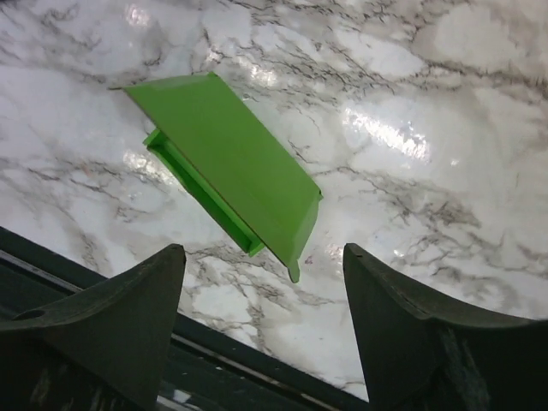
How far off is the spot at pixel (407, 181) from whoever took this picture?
28.9 centimetres
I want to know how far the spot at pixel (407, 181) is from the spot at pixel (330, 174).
6.7 centimetres
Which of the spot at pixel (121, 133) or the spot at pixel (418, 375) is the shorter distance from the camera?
the spot at pixel (418, 375)
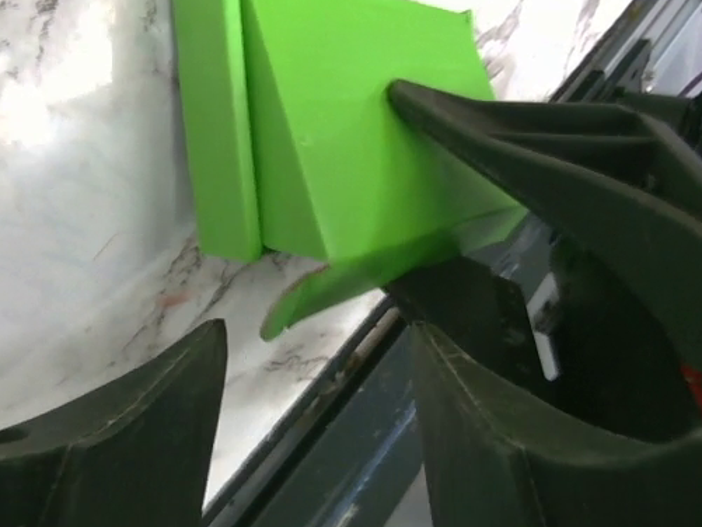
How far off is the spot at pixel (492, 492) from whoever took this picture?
7.0 centimetres
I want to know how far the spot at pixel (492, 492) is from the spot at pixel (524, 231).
35.8 centimetres
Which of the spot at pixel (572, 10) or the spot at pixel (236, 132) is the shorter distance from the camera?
the spot at pixel (236, 132)
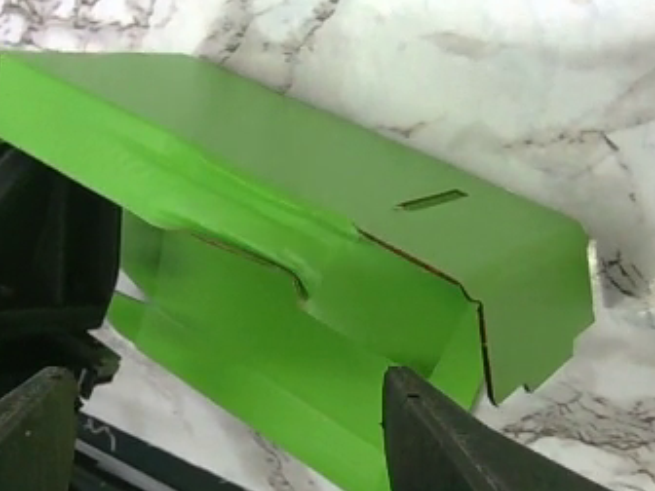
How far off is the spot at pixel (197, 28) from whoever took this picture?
27.8 centimetres
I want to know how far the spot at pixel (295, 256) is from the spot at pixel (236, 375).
13.3 centimetres
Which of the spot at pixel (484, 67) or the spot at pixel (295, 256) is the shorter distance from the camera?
the spot at pixel (295, 256)
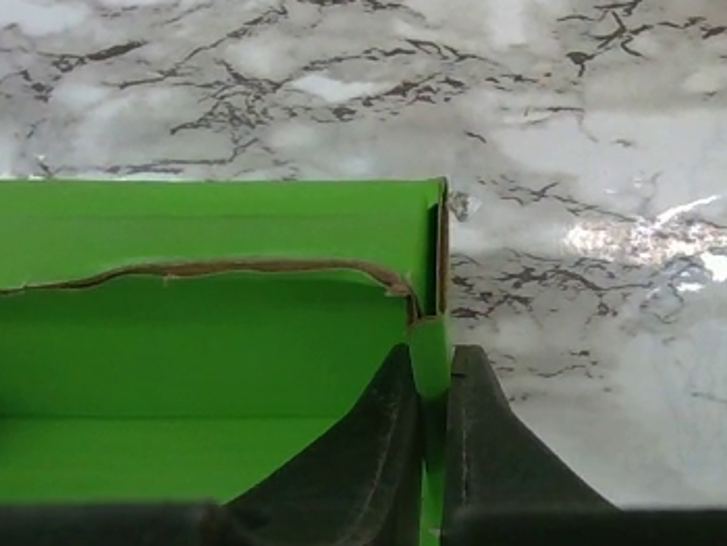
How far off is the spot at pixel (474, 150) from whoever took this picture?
18.1 centimetres
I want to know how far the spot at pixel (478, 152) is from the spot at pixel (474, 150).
0.1 centimetres
